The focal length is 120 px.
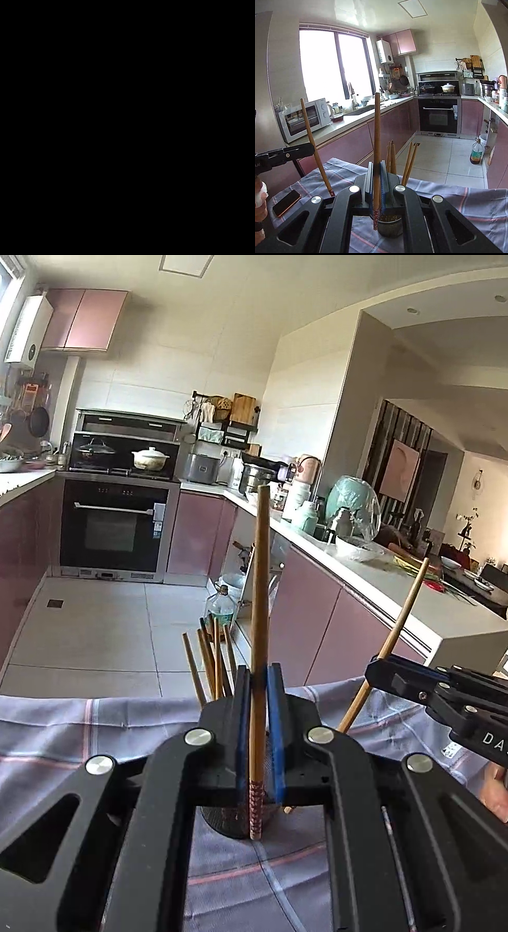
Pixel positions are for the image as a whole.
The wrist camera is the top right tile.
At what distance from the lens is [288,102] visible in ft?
3.24

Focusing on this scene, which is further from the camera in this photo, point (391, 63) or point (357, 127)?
point (391, 63)

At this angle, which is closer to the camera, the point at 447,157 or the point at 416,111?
the point at 447,157

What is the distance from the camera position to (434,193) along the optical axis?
0.30 m

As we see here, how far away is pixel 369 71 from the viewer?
2.26 metres

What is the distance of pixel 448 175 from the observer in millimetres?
1224

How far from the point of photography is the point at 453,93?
191.9cm

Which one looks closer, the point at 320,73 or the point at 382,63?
the point at 320,73

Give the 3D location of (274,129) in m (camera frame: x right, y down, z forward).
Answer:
(-0.523, 0.002, 0.430)

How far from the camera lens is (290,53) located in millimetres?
908

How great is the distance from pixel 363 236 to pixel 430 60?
2874 millimetres

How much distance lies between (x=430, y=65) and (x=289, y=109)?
2640 millimetres

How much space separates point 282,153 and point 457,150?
2.07 m

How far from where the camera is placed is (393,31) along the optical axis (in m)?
2.08

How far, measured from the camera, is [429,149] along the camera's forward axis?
1.87 meters

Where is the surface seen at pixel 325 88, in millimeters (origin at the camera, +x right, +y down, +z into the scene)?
(-756, -525, 1484)

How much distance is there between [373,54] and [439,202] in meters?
2.54
